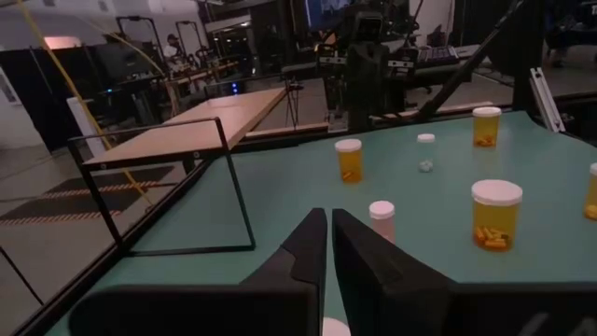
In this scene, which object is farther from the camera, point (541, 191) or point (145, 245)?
point (145, 245)

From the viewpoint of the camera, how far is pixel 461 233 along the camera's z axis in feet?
1.177

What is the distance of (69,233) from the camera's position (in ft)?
7.711

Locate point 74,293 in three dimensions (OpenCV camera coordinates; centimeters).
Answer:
(-28.0, 15.1, 36.8)

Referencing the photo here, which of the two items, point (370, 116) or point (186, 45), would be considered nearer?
point (370, 116)

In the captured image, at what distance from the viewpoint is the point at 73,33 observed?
12.701 feet

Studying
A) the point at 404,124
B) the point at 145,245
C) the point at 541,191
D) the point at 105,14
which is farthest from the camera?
the point at 105,14

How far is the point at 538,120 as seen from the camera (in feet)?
2.032

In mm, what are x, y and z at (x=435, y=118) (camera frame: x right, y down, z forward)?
(324, -127, 727)

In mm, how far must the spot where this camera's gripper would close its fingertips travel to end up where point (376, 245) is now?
36

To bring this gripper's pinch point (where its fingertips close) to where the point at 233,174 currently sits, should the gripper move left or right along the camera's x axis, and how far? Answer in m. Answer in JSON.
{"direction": "left", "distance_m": 0.090}

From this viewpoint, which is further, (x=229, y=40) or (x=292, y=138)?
(x=229, y=40)

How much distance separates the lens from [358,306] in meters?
0.074

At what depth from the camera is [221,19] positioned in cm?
413.9

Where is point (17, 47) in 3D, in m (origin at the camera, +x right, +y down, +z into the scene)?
(-3.761, -1.637, 3.973)

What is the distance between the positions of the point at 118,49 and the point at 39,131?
1709 mm

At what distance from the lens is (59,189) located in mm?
3387

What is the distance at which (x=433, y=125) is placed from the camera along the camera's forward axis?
70.5 centimetres

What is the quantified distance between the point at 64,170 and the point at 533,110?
5.056m

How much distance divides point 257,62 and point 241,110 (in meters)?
4.075

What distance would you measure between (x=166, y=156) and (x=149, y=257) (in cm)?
16.9

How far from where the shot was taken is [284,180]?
58.6cm

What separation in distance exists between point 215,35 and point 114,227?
4283mm

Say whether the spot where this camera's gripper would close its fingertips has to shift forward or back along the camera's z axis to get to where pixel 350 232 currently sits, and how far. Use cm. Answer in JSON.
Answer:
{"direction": "back", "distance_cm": 2.6}

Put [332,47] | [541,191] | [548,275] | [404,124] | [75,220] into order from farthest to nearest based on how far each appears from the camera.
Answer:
[75,220] > [404,124] > [332,47] > [541,191] > [548,275]

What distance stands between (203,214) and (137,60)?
4.379 m

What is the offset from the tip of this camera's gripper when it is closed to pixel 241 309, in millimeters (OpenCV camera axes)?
(-17, -3, -74)
